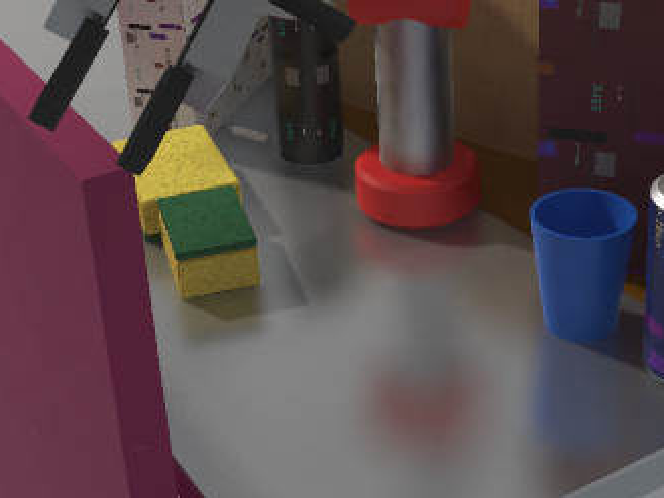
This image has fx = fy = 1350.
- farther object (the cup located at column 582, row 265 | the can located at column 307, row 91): can
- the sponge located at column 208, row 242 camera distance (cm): 91.8
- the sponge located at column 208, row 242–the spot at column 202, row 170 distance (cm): 11.5
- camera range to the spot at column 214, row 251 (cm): 91.4
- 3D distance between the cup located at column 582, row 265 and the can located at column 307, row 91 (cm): 31.6
